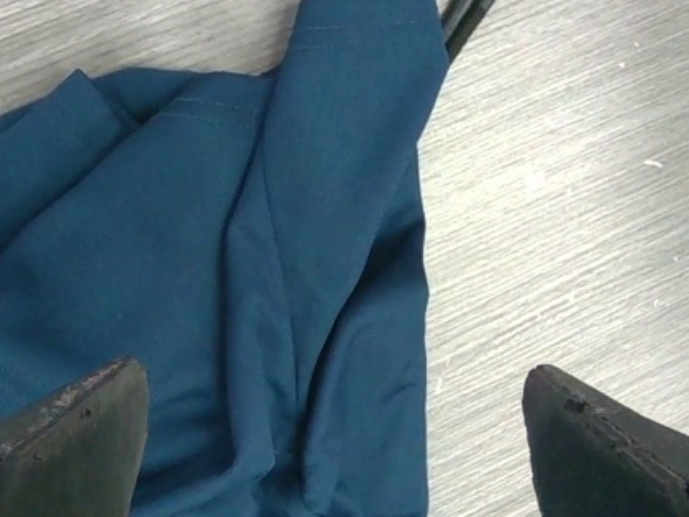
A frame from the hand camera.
[request] The spot at [642, 217] or the spot at [104, 196]: which one is nearer the camera?
[reply] the spot at [104, 196]
[request] Which is farther out, the spot at [33, 153] or the spot at [394, 250]?
[reply] the spot at [394, 250]
[request] Work out how far the spot at [463, 353] is from the camera's viewpoint. Use centimetres.
[reply] 33.8 centimeters
[request] How far back from the lens is the spot at [338, 333]? Use centimetres.
[reply] 28.6 centimeters
[request] Looking at this photo, what's the depth of the spot at [155, 304]? Use centimetres.
[reply] 25.2 centimeters
[request] Tell me how far it is between the spot at [642, 217] and the spot at [155, 304]. Use centimetres.
[reply] 23.9 centimeters
[request] Kindly provide the distance between the spot at [104, 196] and the spot at [338, 333]. Use centimetres.
[reply] 10.4 centimeters
